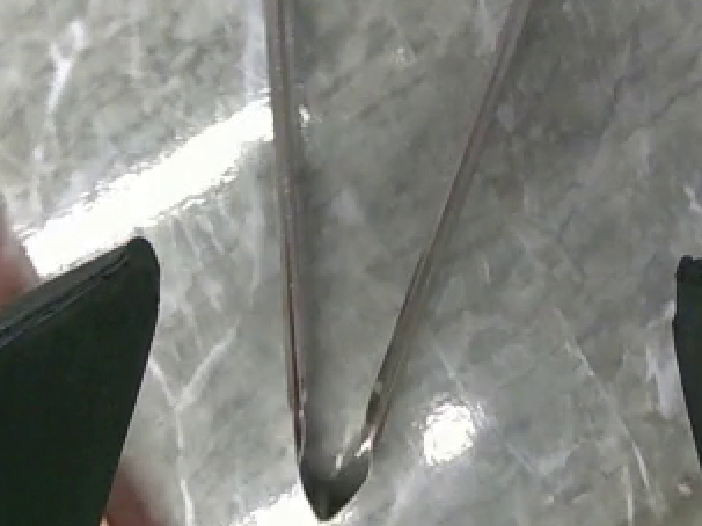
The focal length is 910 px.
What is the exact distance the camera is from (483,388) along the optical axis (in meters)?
0.28

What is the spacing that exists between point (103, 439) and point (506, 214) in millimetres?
159

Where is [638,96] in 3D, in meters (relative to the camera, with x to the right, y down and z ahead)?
(0.086, -0.050, 0.261)

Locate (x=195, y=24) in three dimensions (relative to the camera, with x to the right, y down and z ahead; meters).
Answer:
(-0.044, -0.068, 0.260)

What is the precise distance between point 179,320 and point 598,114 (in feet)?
0.45

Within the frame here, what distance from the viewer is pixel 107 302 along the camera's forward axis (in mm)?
135

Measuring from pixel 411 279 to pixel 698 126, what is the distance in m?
0.10

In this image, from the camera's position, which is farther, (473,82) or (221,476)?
(221,476)

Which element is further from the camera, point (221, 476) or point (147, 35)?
point (221, 476)

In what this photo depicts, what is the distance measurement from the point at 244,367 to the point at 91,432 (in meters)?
0.14

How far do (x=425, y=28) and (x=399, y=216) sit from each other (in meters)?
0.06

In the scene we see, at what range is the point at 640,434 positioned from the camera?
27.8 centimetres

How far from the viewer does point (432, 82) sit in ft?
0.86

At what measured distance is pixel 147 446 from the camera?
28.0 centimetres

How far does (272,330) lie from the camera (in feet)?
0.90

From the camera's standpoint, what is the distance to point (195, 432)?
0.917ft

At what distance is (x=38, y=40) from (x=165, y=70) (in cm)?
3.6

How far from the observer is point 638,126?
26.2cm

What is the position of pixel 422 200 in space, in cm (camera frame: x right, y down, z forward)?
(2.1, -1.9, 26.7)

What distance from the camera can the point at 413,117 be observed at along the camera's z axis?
0.26 metres
